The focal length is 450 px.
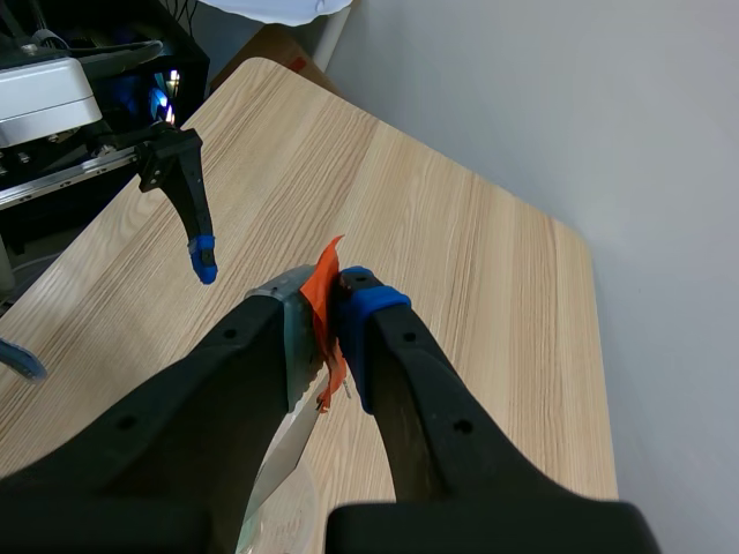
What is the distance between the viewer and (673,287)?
670 millimetres

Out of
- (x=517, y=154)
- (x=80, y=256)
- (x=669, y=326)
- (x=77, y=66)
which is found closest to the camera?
(x=77, y=66)

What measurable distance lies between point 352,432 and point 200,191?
250 mm

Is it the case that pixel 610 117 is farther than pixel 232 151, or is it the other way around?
pixel 610 117

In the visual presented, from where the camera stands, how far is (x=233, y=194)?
495mm

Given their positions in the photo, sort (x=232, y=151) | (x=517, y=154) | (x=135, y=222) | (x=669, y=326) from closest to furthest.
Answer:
(x=135, y=222) → (x=232, y=151) → (x=669, y=326) → (x=517, y=154)

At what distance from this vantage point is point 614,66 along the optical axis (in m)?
0.623

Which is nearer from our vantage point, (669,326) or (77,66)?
(77,66)

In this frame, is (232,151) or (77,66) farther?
(232,151)

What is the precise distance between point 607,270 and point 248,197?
575 mm

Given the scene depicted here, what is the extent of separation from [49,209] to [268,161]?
792 mm

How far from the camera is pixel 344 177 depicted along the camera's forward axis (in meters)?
0.583

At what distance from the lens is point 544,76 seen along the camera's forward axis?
0.697 metres

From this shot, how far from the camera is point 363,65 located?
0.966 meters

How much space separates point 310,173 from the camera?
0.561 meters

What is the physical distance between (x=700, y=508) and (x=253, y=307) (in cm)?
95.2

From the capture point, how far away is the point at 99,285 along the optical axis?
15.09 inches

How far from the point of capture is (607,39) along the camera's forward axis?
2.029 feet

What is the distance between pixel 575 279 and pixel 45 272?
0.647 metres

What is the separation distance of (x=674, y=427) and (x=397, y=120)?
76.2cm

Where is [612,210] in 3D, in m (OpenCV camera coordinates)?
(0.367, -0.098, 0.697)

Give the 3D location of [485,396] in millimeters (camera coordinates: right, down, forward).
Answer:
(118, 132, 487)

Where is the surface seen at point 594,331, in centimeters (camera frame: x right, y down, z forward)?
(30.3, 8.1, 62.5)
